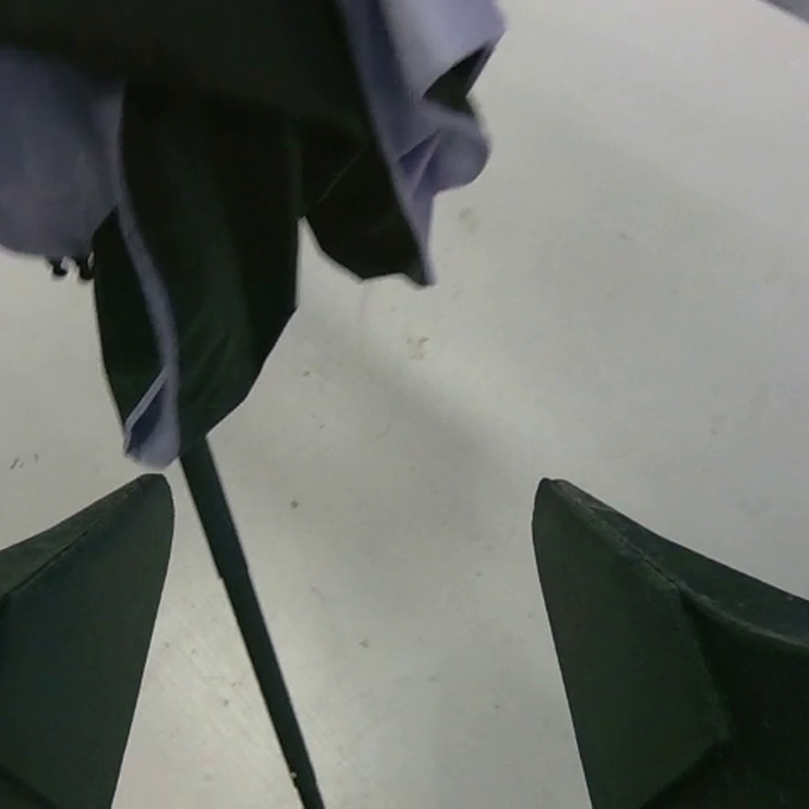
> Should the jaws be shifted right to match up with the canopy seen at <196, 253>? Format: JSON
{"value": false}
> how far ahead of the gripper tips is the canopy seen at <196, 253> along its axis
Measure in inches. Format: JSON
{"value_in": 0.4}
